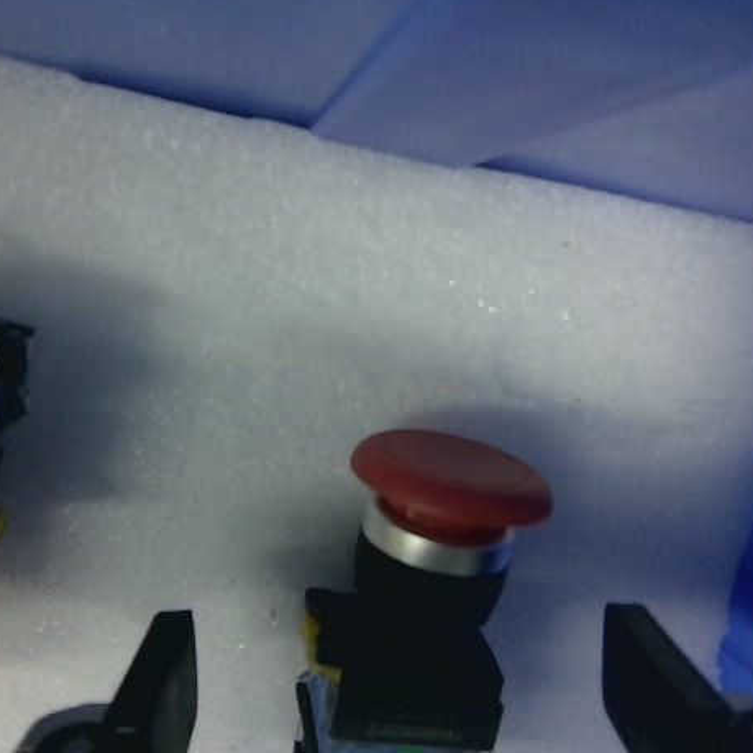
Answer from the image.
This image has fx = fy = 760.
Is the separation between the red button and the tool tip below 0.8 inches? Reply YES or NO. -> NO.
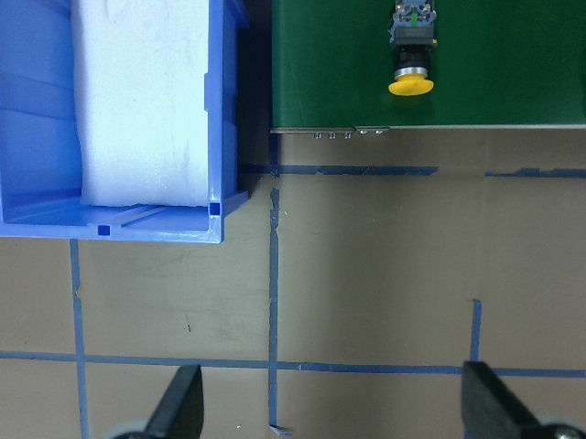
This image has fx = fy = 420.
Is the separation between the yellow button and the tool tip below 7.1 inches? Reply YES or NO. -> NO.
